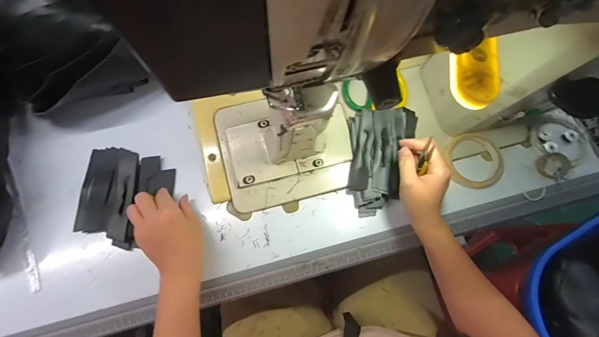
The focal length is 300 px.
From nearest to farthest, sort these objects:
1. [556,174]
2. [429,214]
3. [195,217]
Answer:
1. [429,214]
2. [195,217]
3. [556,174]

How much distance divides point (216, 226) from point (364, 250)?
230 mm

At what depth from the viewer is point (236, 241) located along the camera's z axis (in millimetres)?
457

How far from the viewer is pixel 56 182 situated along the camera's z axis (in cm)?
48.4

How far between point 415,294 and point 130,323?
0.467m

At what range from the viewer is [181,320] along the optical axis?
369 millimetres

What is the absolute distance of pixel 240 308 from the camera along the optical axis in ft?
1.831

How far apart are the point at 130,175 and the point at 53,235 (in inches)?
5.50

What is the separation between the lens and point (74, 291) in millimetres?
432

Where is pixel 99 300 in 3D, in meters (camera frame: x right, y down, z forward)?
(-0.283, 0.187, 0.430)

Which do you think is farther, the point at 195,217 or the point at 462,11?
the point at 195,217

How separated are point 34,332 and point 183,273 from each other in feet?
0.756

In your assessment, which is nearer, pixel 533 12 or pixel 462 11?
pixel 462 11

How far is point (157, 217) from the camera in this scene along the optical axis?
1.285 ft

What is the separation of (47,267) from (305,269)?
1.219 ft

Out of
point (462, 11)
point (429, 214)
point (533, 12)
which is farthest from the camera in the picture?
point (429, 214)

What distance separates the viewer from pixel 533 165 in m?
0.501

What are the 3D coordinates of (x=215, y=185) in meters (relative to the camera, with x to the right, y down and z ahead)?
(-0.133, 0.027, 0.483)

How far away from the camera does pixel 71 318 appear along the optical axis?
0.421 metres

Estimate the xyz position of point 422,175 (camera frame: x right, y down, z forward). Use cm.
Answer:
(15.9, 1.0, 39.3)

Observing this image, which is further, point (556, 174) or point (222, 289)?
point (556, 174)

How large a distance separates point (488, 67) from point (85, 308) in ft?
1.821

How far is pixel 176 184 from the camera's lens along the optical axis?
482mm
